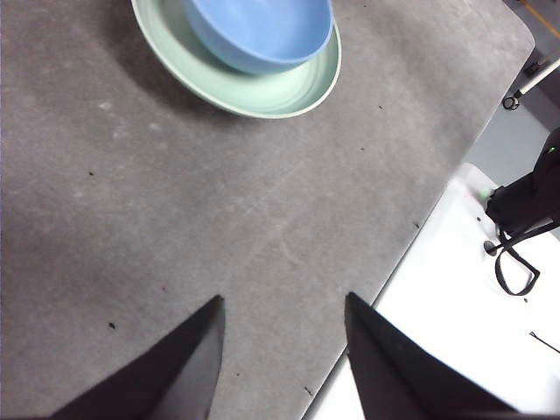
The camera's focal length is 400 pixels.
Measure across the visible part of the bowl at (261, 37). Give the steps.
Real size ≈ 12.4 cm
Edges: (199, 37), (329, 37)
Size in the image = 329 - 199 = 130 px
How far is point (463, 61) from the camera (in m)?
0.634
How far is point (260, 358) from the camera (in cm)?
31.5
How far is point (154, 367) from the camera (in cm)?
8.0
